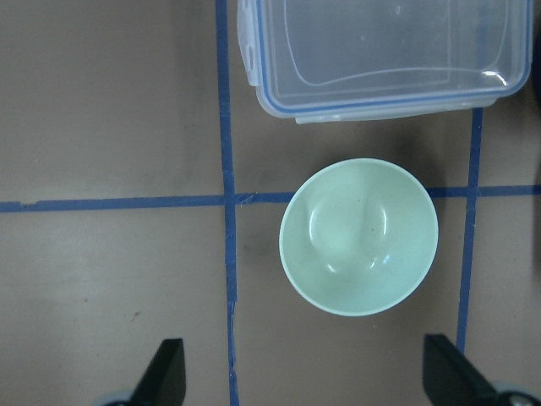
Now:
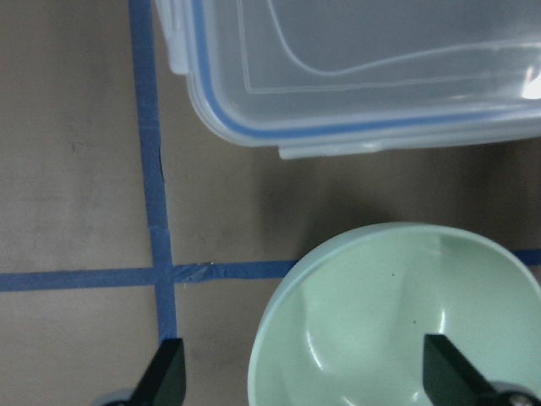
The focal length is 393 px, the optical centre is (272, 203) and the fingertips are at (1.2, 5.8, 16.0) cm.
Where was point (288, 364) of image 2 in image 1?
[300, 246]
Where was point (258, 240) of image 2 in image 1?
[282, 179]
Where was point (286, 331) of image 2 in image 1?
[298, 227]
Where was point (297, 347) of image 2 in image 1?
[304, 240]
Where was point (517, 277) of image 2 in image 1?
[420, 194]
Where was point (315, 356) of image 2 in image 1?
[314, 246]
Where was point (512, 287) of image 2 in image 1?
[419, 202]
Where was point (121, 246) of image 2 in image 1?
[207, 182]
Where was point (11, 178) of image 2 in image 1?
[151, 144]
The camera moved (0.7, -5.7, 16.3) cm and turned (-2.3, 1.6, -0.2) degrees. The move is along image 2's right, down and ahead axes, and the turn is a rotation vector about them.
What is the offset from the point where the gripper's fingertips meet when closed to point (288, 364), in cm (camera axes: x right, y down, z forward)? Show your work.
Match in image 1: (300, 246)
Lens distortion: small
With the camera's turn undone = (300, 246) rotated by (2.3, -1.6, 0.2) degrees = (289, 230)
Parallax in y = 230 - 364 = -134 px
Pixels from centre = 230 - 203 = 27 px
Depth = (focal length · move down - pixels from centre · move ahead) / parallax = (393 · (-5.7) - 27 · 16.3) / (-134) = (-2240.1 - 440.1) / (-134) = -2680.2 / (-134) = 20.0 cm
Right of the camera = (x - centre x) · depth / focal length = (288 - 272) · 20.0 / 393 = 0.8 cm
Down from the camera = (y - centre y) · depth / focal length = (364 - 203) · 20.0 / 393 = 8.2 cm
Offset = (right, down, depth) - fingertips = (0.8, 8.2, 20.0) - (1.2, 5.8, 16.0) = (-0.4, 2.4, 4.0) cm
Between the fingers? no
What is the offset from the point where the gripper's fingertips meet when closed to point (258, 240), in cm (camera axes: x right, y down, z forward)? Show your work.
Match in image 1: (282, 179)
Lens distortion: small
With the camera's turn undone = (282, 179) rotated by (2.3, -1.6, 0.2) degrees = (271, 163)
Parallax in y = 163 - 240 = -77 px
Pixels from centre = 163 - 203 = -40 px
Depth = (focal length · move down - pixels from centre · move ahead) / parallax = (393 · (-5.7) - (-40) · 16.3) / (-77) = (-2240.1 - (-652)) / (-77) = -1588.1 / (-77) = 20.6 cm
Right of the camera = (x - centre x) · depth / focal length = (258 - 272) · 20.6 / 393 = -0.7 cm
Down from the camera = (y - centre y) · depth / focal length = (240 - 203) · 20.6 / 393 = 1.9 cm
Offset = (right, down, depth) - fingertips = (-0.7, 1.9, 20.6) - (1.2, 5.8, 16.0) = (-1.9, -3.9, 4.6) cm
Between the fingers? no
